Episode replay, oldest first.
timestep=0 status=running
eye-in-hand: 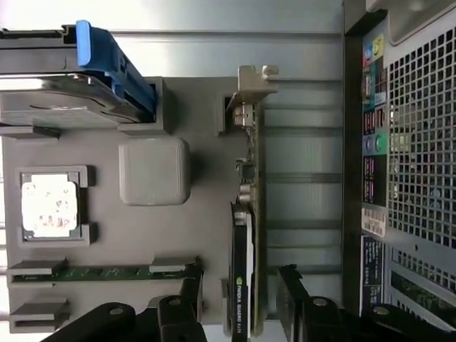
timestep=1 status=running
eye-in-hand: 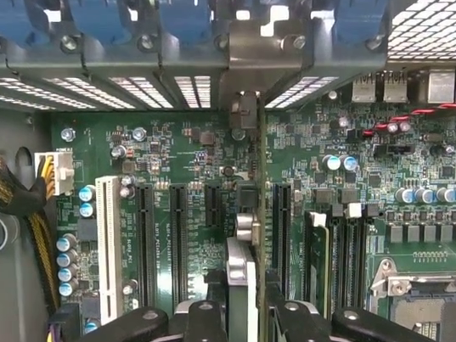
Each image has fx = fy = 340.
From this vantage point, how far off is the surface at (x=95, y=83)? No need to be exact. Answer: Approximately 110 mm.
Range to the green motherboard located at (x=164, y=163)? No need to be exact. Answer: Approximately 199 mm.
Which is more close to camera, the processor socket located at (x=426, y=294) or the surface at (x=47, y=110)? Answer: The surface at (x=47, y=110).
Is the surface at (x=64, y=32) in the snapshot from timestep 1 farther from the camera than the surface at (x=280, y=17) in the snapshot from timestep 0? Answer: No.
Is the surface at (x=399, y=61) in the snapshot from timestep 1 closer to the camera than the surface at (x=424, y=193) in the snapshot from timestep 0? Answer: Yes.
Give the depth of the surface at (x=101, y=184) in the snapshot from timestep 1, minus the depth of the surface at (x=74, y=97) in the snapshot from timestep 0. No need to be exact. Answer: 35 mm.
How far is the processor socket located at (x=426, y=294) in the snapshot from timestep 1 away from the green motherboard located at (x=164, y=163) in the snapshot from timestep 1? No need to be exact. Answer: Approximately 182 mm.
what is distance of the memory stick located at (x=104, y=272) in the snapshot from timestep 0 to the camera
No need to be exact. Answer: Approximately 266 mm.
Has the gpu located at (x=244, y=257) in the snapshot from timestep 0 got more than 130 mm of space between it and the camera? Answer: Yes.
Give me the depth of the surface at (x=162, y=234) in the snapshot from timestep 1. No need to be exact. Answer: Approximately 201 mm.
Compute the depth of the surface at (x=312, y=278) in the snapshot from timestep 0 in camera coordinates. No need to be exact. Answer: Approximately 289 mm.
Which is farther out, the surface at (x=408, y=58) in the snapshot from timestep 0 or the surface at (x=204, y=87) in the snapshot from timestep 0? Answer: The surface at (x=204, y=87) in the snapshot from timestep 0.
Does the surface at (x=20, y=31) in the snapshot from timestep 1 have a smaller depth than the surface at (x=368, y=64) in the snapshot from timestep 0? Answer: Yes.
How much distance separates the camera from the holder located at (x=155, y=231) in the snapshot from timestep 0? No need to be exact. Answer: Approximately 282 mm.
